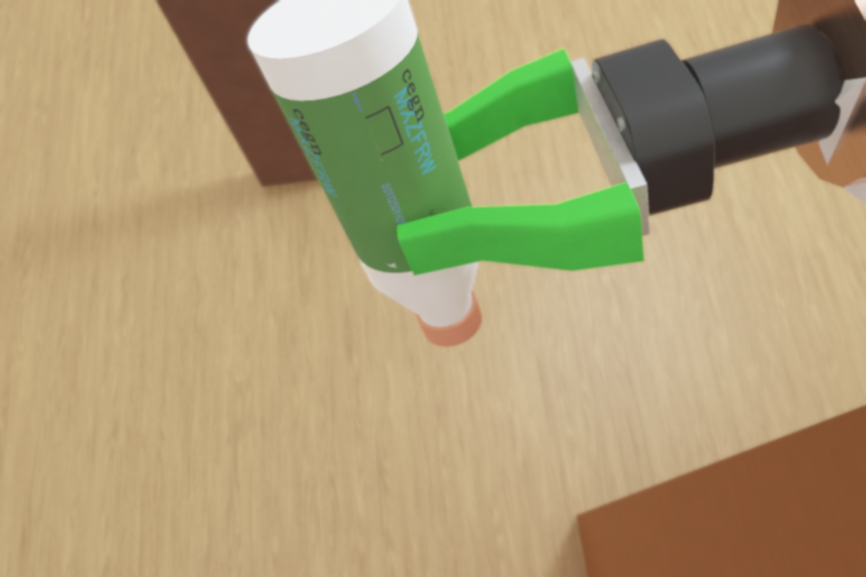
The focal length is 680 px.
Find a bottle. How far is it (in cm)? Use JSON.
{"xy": [373, 141], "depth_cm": 22.4}
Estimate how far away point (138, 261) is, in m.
1.477
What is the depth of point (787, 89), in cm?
23.4
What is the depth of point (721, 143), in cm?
24.3
